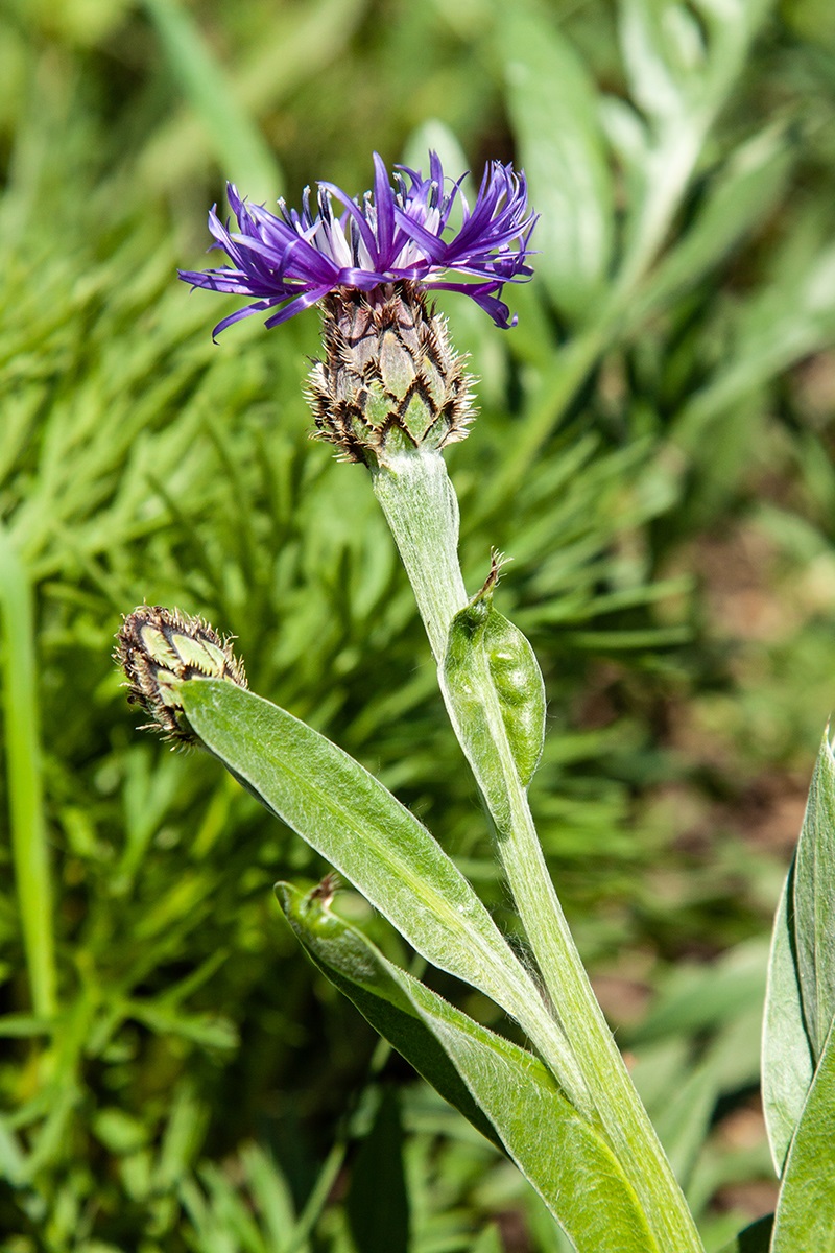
Q1. Find the bigger object: the lance-shaped leaf located at x=370, y=848 or the purple floret.
(A) the lance-shaped leaf (B) the purple floret
A1. (A) the lance-shaped leaf

Q2. Set the gripper width for the green flower bud located at x=387, y=375: how wide is it?
(A) 0.037 meters (B) 0.020 meters
A2. (B) 0.020 meters

Q3. Quick one: depth of the green flower bud located at x=387, y=375?
(A) 0.113 meters (B) 0.030 meters (C) 0.058 meters (D) 0.221 meters
A3. (D) 0.221 meters

